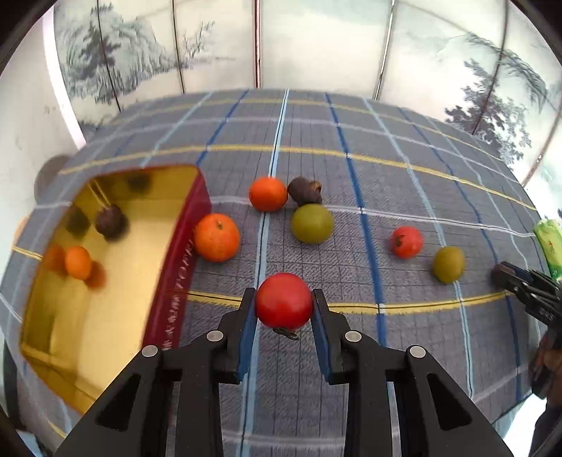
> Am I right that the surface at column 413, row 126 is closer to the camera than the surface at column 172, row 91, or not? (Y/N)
Y
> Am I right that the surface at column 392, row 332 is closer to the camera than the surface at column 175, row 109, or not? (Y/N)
Y
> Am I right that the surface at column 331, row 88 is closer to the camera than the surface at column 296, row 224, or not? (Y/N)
N
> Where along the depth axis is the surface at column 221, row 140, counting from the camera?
The depth is 31.4 centimeters.
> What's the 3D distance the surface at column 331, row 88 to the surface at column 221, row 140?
I get 67.8 centimeters.
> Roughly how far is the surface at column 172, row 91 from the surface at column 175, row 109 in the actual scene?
Straight line: 74.6 centimeters.
